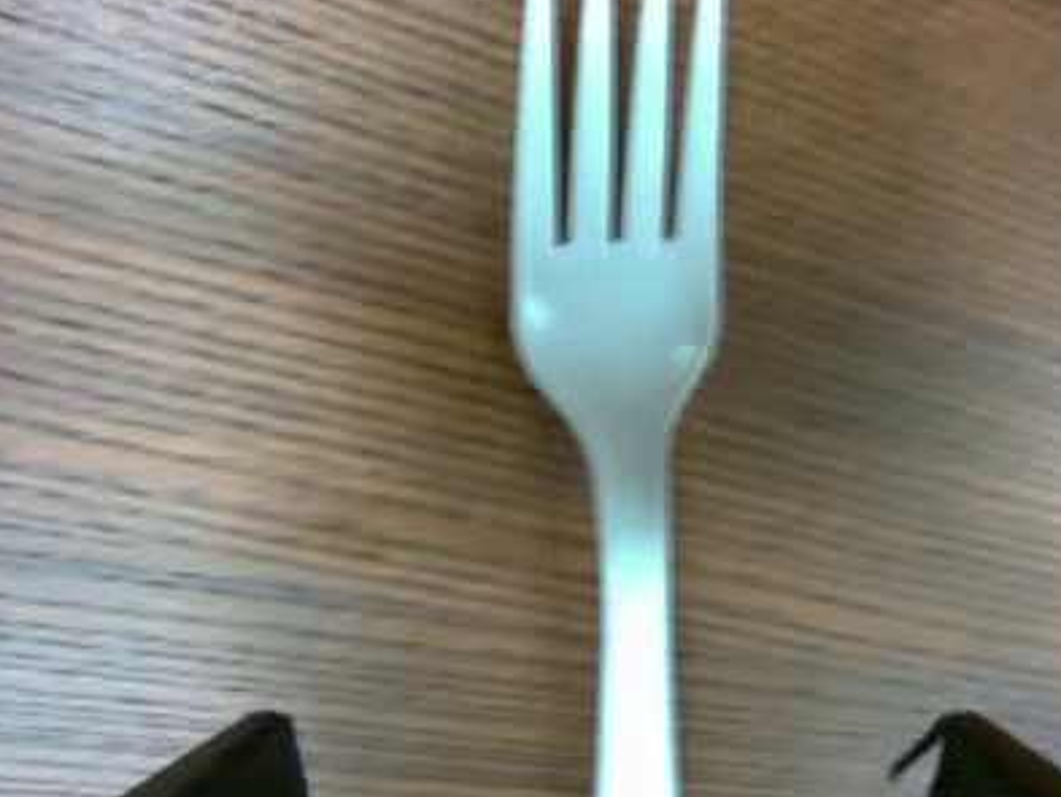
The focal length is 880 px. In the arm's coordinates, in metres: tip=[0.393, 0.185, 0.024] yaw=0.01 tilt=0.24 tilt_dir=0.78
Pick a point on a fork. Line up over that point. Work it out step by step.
Fork: pixel (616, 263)
Spot straight below the gripper: (574, 605)
Error right in the image: about 0.005 m
Error up in the image: about 0.050 m
Image right, in the arm's axes = (cos(yaw), sin(yaw)) = (cos(0.01), sin(0.01)) = (1.000, 0.010)
Image up, in the arm's axes = (-sin(yaw), cos(yaw)) = (-0.010, 1.000)
Move = error right * image right + error up * image up = 0.005 * (1.000, 0.010) + 0.050 * (-0.010, 1.000) = (0.005, 0.050) m
Goal = tip + move = (0.393, 0.185) + (0.005, 0.050) = (0.398, 0.235) m
Length of the move = sqrt(0.005^2 + 0.050^2) = 0.050 m
Lined up to begin with (within 0.02 m)? 0.050 >= 0.02, so no
